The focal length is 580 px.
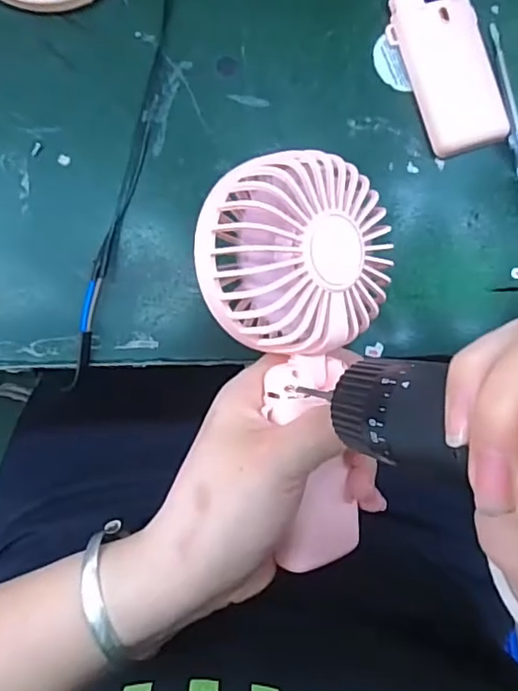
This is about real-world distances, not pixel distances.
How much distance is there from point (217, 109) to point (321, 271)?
0.130 meters

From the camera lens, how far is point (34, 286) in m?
0.301

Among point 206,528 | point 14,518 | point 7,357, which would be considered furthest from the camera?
point 14,518

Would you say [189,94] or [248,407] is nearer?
[248,407]

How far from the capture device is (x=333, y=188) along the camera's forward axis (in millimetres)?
242

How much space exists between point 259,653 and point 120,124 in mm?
263

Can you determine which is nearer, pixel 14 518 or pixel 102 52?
pixel 102 52

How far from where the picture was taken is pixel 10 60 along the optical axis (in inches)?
11.96

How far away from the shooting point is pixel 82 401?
465mm

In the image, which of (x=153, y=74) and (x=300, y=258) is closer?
(x=300, y=258)

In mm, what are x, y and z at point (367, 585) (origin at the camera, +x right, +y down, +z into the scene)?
(52, 116, 275)

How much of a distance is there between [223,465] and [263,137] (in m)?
0.177

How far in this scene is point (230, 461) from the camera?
0.776 ft

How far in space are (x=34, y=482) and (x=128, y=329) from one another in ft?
0.742

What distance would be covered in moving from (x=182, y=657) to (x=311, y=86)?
28.3 cm

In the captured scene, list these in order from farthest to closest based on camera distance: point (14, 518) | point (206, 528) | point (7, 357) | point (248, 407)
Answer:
point (14, 518)
point (7, 357)
point (248, 407)
point (206, 528)

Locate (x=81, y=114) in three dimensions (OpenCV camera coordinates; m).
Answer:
(-0.091, -0.119, 0.308)

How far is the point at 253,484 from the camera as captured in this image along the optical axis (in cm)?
22.9

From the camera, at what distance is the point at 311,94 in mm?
312

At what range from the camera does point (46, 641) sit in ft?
0.812

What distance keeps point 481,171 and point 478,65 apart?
0.183 ft

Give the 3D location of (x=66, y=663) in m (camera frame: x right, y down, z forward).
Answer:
(-0.078, 0.131, 0.242)

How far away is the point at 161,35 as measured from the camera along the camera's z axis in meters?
0.314
